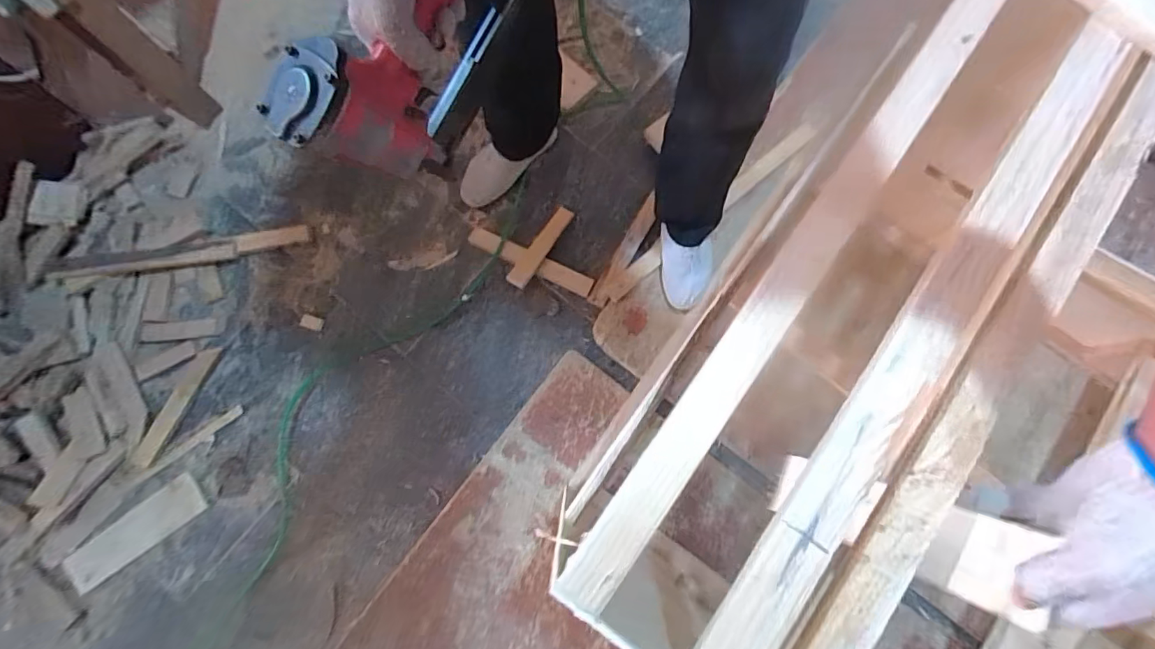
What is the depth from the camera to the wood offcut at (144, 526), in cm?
94.6
